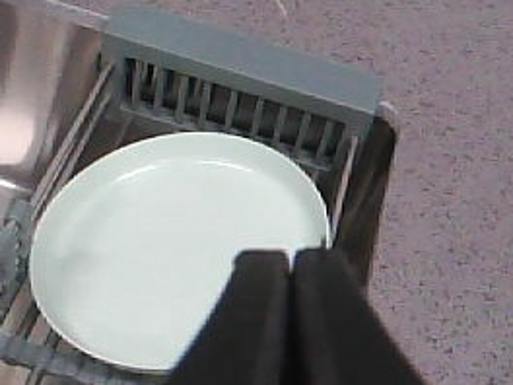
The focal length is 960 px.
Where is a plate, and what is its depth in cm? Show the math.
Location: (136, 244)
Opposite edges: (53, 328), (274, 150)
Size in pixels = √((274 - 53)² + (328 - 150)²) = 284 px
Actual size ≈ 17.7 cm
Distance from the camera = focal length · actual size / size in pixels = 960 · 17.7 / 284 = 59.8 cm
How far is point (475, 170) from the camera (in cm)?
62.0
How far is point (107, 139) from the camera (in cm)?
66.9
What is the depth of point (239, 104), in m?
0.664
